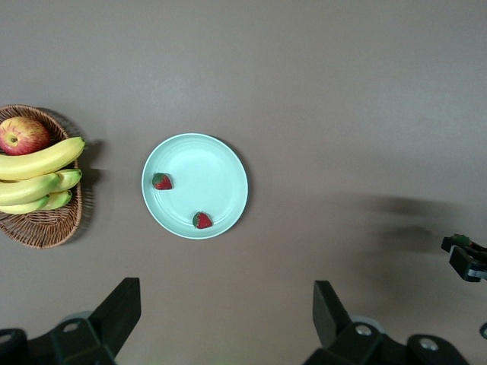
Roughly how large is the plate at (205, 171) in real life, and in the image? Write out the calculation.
Real size: about 19.9 cm
Edge pixels: (194, 133), (194, 239)
Apparent size = 239 - 133 = 106 px
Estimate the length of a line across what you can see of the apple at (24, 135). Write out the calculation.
Real size: about 6.3 cm
Edge pixels: (24, 117), (24, 153)
Apparent size = 153 - 117 = 36 px
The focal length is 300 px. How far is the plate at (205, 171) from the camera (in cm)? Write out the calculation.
Depth = focal length * real size / apparent size = 300 * 19.9 / 106 = 56.3 cm
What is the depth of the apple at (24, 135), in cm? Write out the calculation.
Depth = focal length * real size / apparent size = 300 * 6.3 / 36 = 52.5 cm
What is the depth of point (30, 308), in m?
0.67
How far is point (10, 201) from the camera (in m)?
0.49
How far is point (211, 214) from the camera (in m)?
0.57
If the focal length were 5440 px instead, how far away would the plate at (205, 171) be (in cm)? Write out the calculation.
Depth = focal length * real size / apparent size = 5440 * 19.9 / 106 = 1021.3 cm
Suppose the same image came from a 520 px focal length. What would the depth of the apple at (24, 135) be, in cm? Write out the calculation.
Depth = focal length * real size / apparent size = 520 * 6.3 / 36 = 91.0 cm
